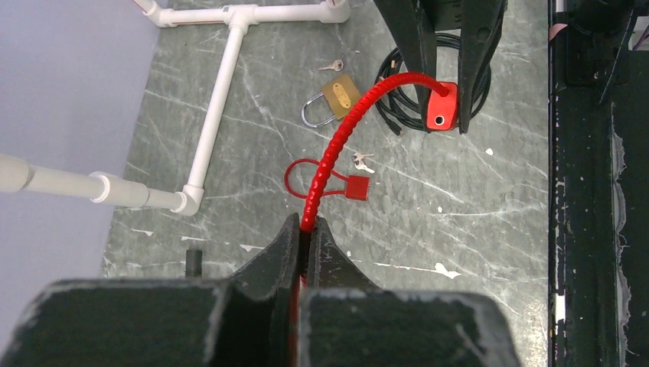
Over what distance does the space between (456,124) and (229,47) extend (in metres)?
0.478

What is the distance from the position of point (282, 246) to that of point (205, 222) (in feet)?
1.595

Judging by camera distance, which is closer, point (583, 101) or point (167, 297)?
point (167, 297)

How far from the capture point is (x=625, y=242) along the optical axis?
391 millimetres

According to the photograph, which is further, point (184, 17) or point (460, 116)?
point (184, 17)

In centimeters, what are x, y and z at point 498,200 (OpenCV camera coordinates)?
(23.6, 2.0, 44.3)

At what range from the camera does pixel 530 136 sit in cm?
45.0

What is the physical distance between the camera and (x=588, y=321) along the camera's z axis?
388 millimetres

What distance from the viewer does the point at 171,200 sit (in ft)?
1.621

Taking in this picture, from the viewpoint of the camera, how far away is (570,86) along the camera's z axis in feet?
1.473

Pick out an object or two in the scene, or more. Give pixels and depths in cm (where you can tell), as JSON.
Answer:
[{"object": "brass padlock", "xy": [337, 95], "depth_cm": 52.2}, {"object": "small key", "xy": [334, 66], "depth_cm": 55.3}, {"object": "thin red cable seal", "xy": [357, 187]}]

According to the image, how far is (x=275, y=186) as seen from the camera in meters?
0.534

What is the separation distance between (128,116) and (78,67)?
11.7cm

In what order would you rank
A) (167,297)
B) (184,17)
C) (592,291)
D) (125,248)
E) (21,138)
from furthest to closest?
(184,17) → (125,248) → (21,138) → (592,291) → (167,297)

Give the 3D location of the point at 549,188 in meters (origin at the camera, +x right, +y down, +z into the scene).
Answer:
(0.299, 0.004, 0.435)

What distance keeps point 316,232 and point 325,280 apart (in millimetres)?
43

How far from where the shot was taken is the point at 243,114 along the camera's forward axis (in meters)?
0.582

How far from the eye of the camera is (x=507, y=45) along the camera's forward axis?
0.485 meters
